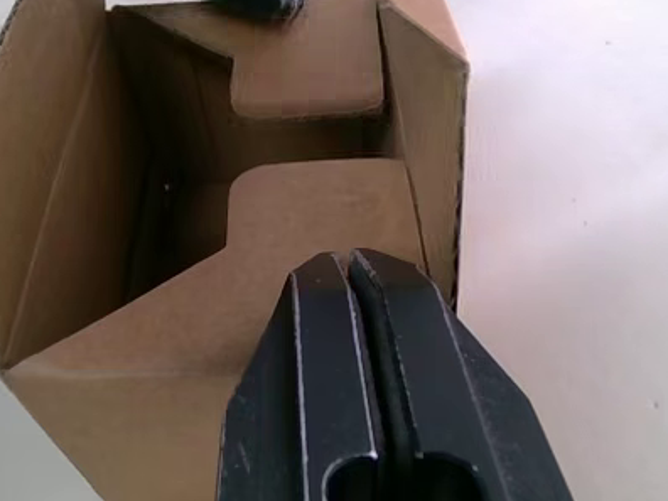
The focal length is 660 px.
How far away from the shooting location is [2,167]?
0.318 feet

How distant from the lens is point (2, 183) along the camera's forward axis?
0.097 m

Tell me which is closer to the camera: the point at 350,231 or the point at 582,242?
the point at 350,231

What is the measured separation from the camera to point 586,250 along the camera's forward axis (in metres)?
0.177

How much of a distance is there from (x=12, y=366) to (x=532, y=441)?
0.076 metres

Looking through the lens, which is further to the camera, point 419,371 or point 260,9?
point 260,9

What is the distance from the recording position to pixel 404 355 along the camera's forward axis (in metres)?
0.067

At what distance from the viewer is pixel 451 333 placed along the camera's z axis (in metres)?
0.071

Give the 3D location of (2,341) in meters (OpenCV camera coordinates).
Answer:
(-0.050, 0.014, 0.096)

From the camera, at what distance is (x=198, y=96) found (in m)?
0.164

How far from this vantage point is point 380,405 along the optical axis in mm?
65

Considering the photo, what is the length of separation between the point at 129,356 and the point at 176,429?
1.7cm

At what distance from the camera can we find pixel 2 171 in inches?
3.81

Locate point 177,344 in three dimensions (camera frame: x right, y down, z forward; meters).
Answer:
(-0.023, 0.014, 0.097)

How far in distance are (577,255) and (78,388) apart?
5.15 inches

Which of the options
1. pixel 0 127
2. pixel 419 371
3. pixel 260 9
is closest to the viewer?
pixel 419 371

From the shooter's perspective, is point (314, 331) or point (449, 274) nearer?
point (314, 331)

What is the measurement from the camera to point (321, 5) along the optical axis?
0.504ft

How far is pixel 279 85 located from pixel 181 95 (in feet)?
0.113

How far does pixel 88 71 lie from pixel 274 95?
0.040m

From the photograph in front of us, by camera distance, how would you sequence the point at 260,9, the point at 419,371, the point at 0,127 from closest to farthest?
the point at 419,371, the point at 0,127, the point at 260,9

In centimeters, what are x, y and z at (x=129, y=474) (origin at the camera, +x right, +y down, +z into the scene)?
(-3.9, 4.2, 12.1)
